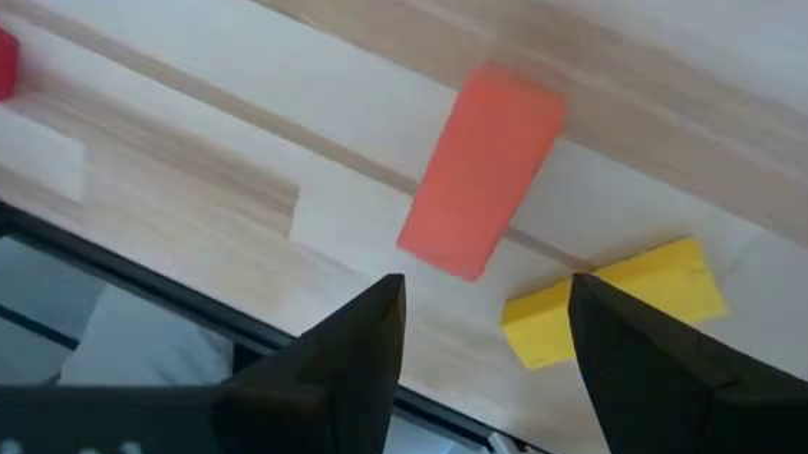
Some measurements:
If the yellow block seen at (663, 276) were pushed sideways toward the image's nearest edge, would it go left or right?

right

Which way must the camera pan, left or right, for the yellow block seen at (663, 276) to leave the frame without ever passing the middle?

left

